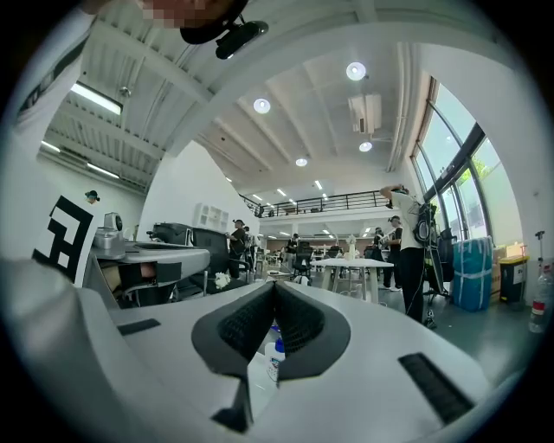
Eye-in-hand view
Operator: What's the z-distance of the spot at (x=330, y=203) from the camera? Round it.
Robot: About 596 centimetres.
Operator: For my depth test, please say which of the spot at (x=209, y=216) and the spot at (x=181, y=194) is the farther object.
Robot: The spot at (x=209, y=216) is the more distant one.
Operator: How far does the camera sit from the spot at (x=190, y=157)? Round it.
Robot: I'd estimate 281 centimetres.
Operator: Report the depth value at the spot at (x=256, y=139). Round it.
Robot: It's about 580 centimetres away.
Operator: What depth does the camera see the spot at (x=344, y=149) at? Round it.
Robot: Looks like 539 centimetres.
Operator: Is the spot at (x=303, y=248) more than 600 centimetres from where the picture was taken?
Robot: No.
